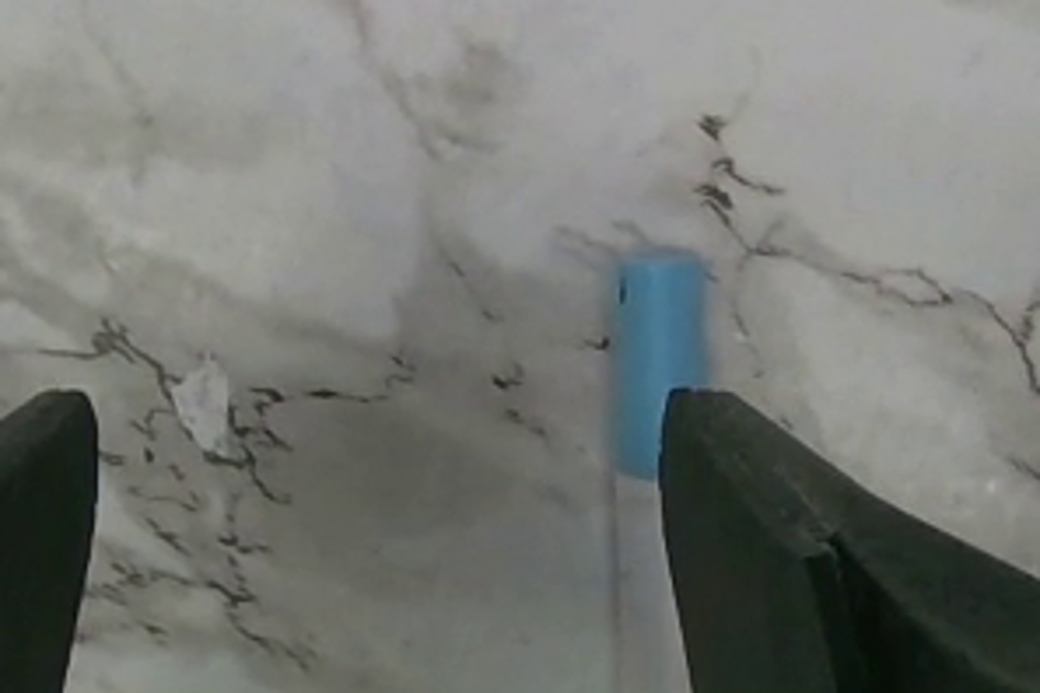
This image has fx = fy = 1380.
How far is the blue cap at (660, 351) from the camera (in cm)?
19.7
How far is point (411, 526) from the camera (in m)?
0.199
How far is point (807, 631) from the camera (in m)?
0.093
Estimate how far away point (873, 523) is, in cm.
10.2
